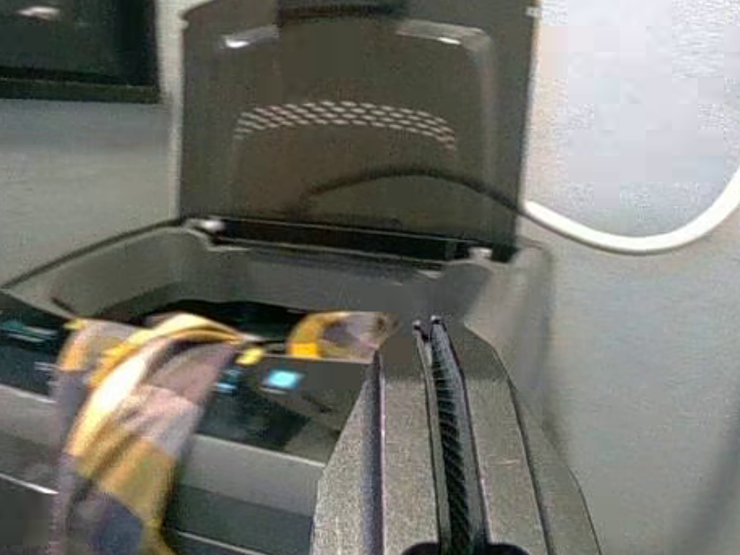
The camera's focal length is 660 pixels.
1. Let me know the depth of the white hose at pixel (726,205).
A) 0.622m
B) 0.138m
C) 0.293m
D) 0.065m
A
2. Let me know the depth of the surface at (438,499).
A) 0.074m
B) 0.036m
A
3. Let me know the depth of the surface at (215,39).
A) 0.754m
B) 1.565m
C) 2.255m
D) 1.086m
A
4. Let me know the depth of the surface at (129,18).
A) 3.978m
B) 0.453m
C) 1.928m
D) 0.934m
D
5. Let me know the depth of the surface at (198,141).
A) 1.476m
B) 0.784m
B
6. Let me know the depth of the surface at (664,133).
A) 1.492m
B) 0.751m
B
